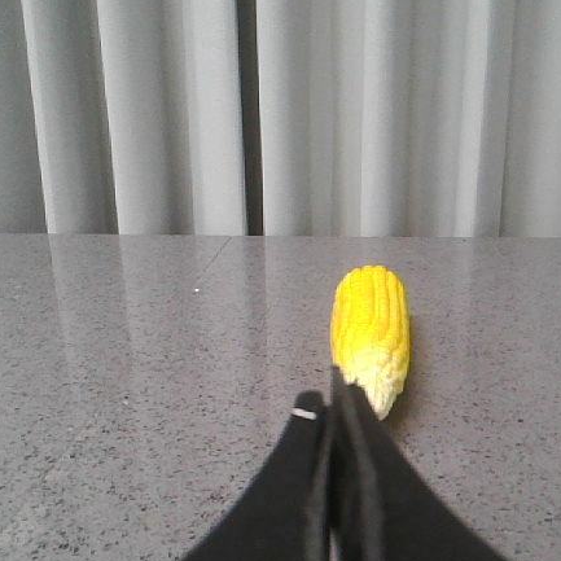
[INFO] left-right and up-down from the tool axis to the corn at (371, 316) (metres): right: 0.024, down: 0.093
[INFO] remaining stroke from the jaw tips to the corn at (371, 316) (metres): 0.246
